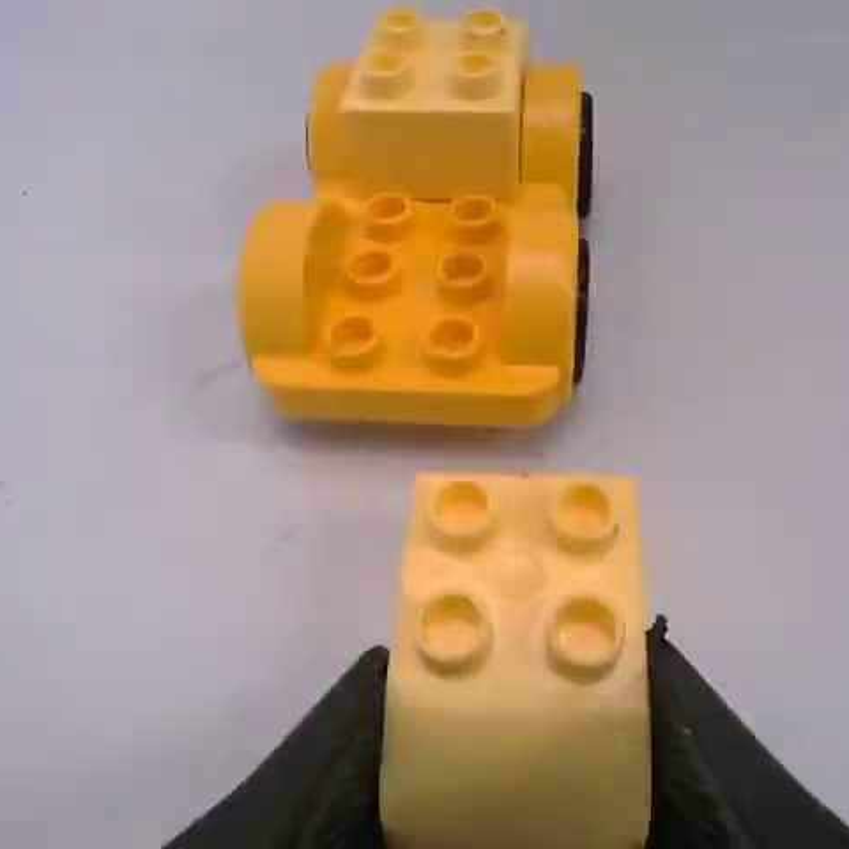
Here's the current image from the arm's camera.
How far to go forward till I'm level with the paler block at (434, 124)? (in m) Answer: The paler block at (434, 124): 0.068 metres.
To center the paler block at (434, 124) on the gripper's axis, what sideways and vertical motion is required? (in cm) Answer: You'd move 1.5 centimetres to the left and 6.8 centimetres up.
